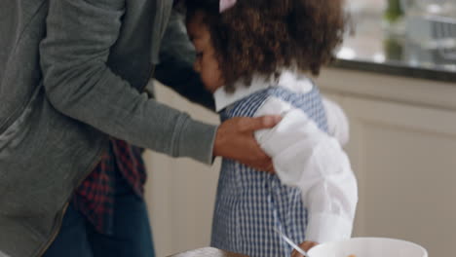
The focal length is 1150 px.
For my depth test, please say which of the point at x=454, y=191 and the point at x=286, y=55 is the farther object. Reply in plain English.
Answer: Comparing how far the point at x=454, y=191 and the point at x=286, y=55 are from the camera, the farther is the point at x=454, y=191.
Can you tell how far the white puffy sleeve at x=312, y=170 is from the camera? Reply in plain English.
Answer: From where the picture was taken, the white puffy sleeve at x=312, y=170 is about 207 centimeters away.
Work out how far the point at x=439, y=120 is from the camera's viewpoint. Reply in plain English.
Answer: The scene depth at the point at x=439, y=120 is 282 centimeters.
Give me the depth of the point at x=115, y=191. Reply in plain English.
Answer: The point at x=115, y=191 sits 252 centimeters from the camera.
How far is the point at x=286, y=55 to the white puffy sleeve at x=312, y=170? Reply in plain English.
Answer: Straight-line distance, the point at x=286, y=55 to the white puffy sleeve at x=312, y=170: 26 centimeters.
